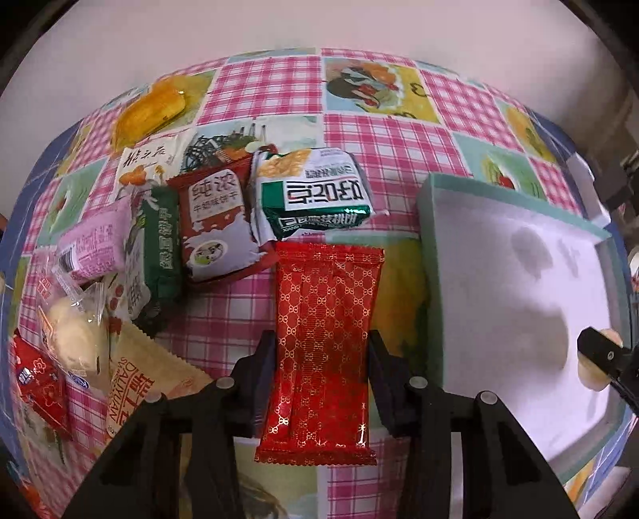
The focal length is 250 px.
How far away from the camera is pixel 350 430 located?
0.300ft

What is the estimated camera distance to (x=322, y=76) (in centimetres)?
20.5

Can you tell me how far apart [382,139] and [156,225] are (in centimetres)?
18.0

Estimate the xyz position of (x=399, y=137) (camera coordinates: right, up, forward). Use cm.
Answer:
(7.1, 11.9, 18.1)

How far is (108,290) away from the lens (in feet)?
0.445

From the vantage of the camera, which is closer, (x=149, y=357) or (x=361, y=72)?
(x=149, y=357)

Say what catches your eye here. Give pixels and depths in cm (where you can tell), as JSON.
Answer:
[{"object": "checked tabletop", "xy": [360, 132], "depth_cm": 18.1}, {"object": "clear-wrapped pale pastry", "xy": [76, 339]}, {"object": "green-and-white biscuit pack", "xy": [316, 192], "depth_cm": 12.8}, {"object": "dark green pack", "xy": [162, 244], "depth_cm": 11.0}, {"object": "small red pack", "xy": [38, 383]}, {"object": "beige pack", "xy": [136, 383], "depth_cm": 8.4}]

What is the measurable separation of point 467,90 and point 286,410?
0.395 metres

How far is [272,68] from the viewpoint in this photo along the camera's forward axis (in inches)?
8.24

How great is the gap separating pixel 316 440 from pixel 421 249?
0.122 m

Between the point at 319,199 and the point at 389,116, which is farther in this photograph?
the point at 389,116

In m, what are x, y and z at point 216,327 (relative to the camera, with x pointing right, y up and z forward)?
(-0.059, -0.031, 0.130)

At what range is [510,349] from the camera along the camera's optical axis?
0.398ft

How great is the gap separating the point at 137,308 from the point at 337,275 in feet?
0.353

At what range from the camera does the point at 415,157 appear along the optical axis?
0.174 m

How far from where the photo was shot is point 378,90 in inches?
7.94

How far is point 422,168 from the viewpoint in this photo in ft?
0.558

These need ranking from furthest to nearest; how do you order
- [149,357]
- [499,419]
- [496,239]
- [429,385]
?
[496,239] → [149,357] → [429,385] → [499,419]
